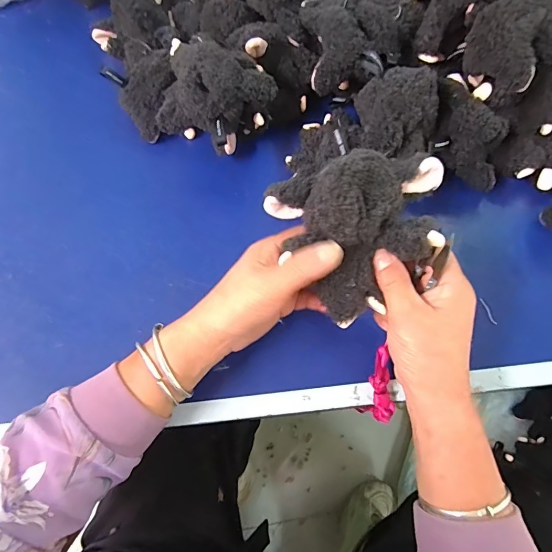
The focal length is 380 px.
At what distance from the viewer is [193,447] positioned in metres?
0.441

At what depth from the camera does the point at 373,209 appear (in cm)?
28.7

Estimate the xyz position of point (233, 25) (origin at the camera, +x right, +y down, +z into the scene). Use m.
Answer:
(-0.053, -0.309, 0.470)

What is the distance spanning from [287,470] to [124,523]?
467mm

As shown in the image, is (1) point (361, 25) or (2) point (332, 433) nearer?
(1) point (361, 25)

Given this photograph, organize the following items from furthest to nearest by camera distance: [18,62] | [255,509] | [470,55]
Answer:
[255,509] → [18,62] → [470,55]

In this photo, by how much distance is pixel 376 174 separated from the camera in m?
0.289

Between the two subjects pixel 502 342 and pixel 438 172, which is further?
pixel 502 342

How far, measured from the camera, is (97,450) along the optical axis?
0.278 meters

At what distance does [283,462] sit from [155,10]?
32.49 inches

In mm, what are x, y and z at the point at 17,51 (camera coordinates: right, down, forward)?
(-378, -329, 544)

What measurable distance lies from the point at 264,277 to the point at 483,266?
0.249 metres

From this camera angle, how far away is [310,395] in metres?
0.354

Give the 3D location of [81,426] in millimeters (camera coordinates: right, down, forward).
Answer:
(-145, 112, 279)

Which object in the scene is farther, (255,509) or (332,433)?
(332,433)

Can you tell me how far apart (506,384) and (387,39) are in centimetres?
35.2

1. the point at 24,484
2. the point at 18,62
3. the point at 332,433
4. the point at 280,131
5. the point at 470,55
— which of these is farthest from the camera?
the point at 332,433

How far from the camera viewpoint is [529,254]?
0.406 meters

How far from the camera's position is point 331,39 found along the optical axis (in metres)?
0.402

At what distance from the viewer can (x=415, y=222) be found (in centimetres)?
28.7

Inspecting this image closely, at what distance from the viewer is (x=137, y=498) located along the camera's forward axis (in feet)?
1.348

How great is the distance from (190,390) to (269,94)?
301 mm

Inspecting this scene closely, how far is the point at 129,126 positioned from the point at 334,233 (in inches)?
13.07
